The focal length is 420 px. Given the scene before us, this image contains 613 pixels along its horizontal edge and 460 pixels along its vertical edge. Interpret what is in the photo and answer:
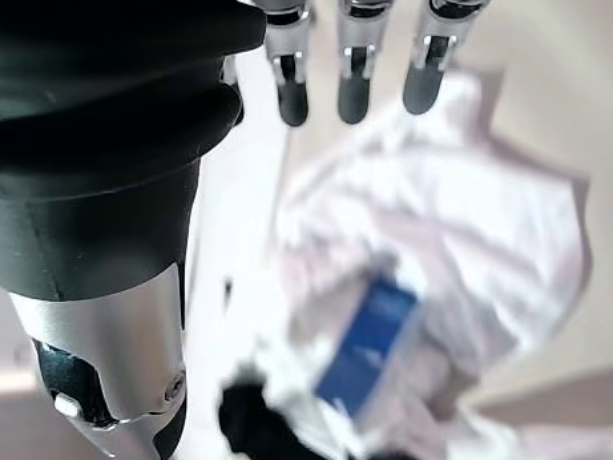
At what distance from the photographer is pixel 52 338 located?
7.2cm

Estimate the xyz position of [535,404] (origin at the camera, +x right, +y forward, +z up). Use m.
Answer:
(0.162, 0.308, -0.124)

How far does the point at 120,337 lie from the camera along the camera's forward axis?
0.246 feet

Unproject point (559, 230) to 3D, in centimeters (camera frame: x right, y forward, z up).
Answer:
(16.6, 28.4, 0.0)

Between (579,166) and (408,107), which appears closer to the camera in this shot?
(408,107)

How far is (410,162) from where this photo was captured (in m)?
0.371

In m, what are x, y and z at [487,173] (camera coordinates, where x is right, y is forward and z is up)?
(0.133, 0.315, 0.042)

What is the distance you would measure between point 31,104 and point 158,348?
5.1 centimetres

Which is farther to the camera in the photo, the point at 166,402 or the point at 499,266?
the point at 499,266

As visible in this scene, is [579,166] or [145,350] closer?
[145,350]

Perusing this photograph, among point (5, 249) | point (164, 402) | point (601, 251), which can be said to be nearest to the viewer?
point (5, 249)

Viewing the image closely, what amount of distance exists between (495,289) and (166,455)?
0.273 meters

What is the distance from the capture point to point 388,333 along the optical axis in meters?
0.313

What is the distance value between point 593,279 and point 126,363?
11.64 inches

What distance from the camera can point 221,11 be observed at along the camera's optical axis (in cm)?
5.6

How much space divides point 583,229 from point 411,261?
114mm

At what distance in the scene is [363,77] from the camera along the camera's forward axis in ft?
0.507

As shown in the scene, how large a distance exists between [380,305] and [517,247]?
104 mm

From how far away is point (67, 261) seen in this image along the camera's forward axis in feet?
0.207

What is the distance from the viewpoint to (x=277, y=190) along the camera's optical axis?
1.864 feet

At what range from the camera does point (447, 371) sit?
0.340 meters

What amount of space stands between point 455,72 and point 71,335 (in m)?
0.339

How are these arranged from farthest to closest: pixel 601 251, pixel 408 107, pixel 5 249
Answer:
pixel 601 251, pixel 408 107, pixel 5 249
